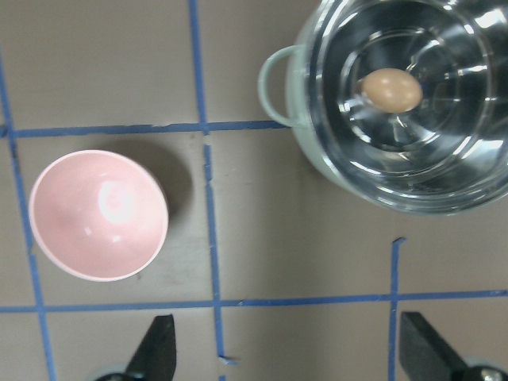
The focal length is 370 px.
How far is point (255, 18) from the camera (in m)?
0.426
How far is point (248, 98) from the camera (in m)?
0.443
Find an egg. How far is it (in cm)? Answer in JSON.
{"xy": [394, 91], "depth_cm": 36.0}
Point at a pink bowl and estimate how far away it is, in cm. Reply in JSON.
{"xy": [98, 206], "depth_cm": 45.9}
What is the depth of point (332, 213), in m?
0.471
